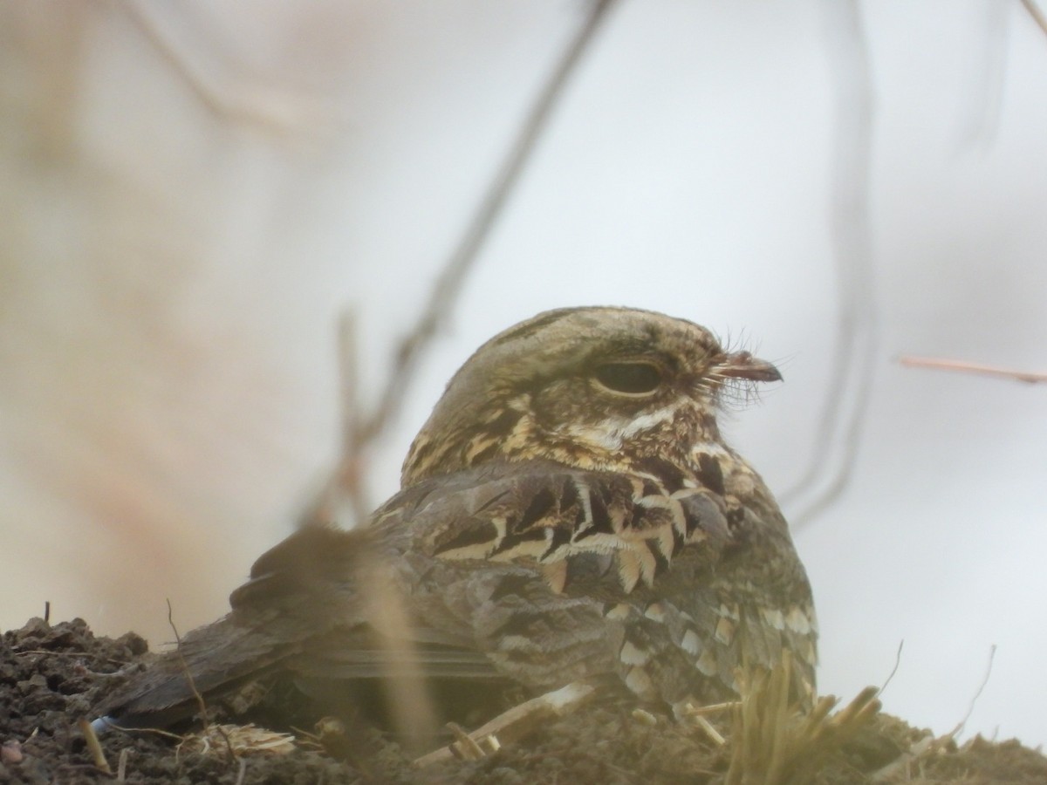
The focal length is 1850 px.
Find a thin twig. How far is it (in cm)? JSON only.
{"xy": [192, 684], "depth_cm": 37.3}
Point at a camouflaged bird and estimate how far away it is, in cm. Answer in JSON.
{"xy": [539, 538], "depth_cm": 42.8}
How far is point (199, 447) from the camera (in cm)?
37.2
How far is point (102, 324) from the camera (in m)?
0.392
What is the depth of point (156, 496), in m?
0.382
